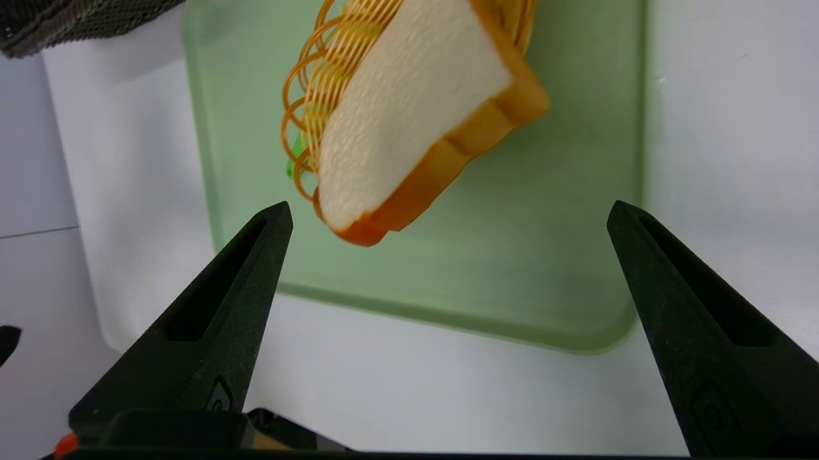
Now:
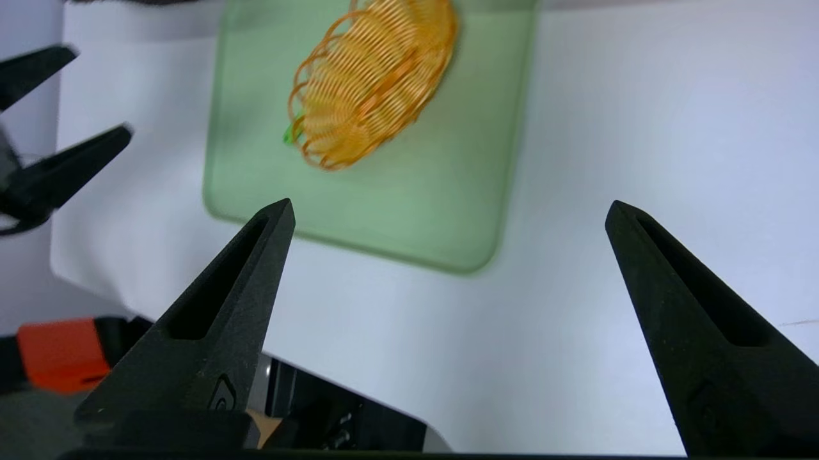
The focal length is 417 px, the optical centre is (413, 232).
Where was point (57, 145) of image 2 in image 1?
[77, 211]
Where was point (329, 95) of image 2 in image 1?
[332, 108]
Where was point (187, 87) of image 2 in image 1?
[173, 125]
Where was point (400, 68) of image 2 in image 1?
hidden
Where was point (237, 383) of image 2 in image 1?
on the gripper
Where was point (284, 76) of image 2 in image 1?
[273, 89]
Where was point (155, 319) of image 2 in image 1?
hidden
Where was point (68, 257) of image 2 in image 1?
[115, 328]
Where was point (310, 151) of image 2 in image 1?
[321, 200]
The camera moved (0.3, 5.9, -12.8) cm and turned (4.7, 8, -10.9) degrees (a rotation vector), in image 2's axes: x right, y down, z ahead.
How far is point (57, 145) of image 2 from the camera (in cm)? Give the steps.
In image 1: (77, 211)
Lens distortion: small
Corrected for the turn = (77, 211) rotated by (-4.7, -8, 10.9) degrees = (-20, 167)
Parallax in x = -20 - 57 = -77 px
Pixels from centre = -20 - 413 = -433 px
Depth = (focal length × move right - pixels from centre × move ahead) / parallax = (417 × 0.3 - (-433) × (-12.8)) / (-77) = (125.1 - 5542.4) / (-77) = -5417.3 / (-77) = 70.4 cm
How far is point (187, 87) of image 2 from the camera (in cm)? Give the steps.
In image 1: (173, 125)
Lens distortion: small
Corrected for the turn = (173, 125) rotated by (-4.7, -8, 10.9) degrees = (120, 101)
Parallax in x = 120 - 187 = -67 px
Pixels from centre = 120 - 413 = -293 px
Depth = (focal length × move right - pixels from centre × move ahead) / parallax = (417 × 0.3 - (-293) × (-12.8)) / (-67) = (125.1 - 3750.4) / (-67) = -3625.3 / (-67) = 54.1 cm
